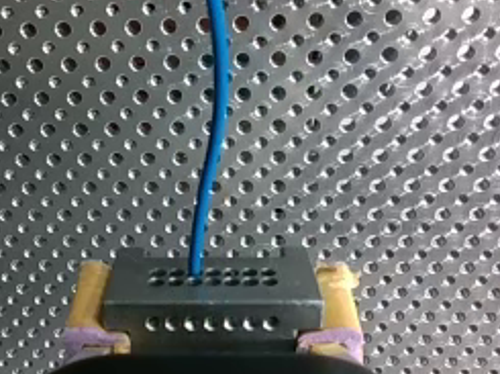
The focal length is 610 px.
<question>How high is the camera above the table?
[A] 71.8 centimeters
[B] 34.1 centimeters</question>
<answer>[B] 34.1 centimeters</answer>
